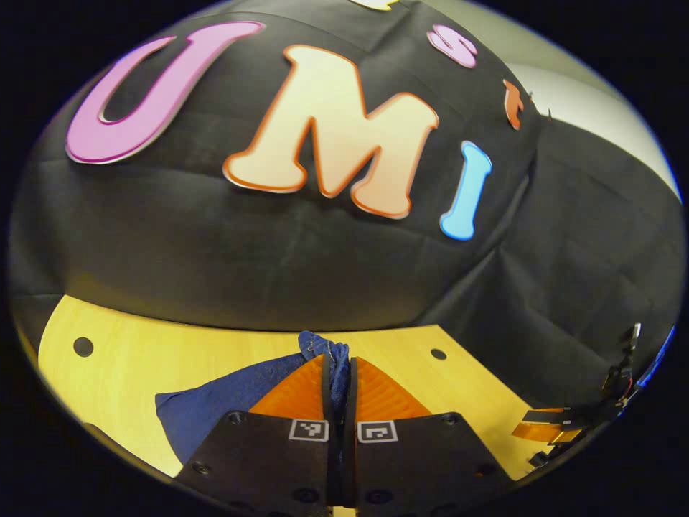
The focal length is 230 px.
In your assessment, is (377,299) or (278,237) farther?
(377,299)

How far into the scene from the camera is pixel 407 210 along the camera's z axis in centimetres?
37.1

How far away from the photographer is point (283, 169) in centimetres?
26.2

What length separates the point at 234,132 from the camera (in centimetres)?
21.0

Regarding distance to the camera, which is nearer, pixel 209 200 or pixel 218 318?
pixel 209 200

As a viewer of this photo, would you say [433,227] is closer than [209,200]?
No

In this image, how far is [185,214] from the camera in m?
0.240

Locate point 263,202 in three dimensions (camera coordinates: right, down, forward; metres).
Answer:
(-0.106, -0.082, 0.277)

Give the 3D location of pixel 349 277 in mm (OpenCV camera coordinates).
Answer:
(10, 39, 408)

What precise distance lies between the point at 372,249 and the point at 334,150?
0.646 ft

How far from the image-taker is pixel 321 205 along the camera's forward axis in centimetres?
31.4

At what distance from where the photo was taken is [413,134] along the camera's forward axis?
0.974 ft

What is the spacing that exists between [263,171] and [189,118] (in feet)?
0.438

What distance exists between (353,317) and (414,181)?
1.060ft

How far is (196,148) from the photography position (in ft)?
0.657

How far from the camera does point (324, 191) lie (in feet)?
0.994

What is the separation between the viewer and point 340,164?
28.8 cm

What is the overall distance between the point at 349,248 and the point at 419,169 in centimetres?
18.9

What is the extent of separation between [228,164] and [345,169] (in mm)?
155

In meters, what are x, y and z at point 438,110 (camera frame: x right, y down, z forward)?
(0.154, -0.279, 0.283)

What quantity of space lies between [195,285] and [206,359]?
14.4cm
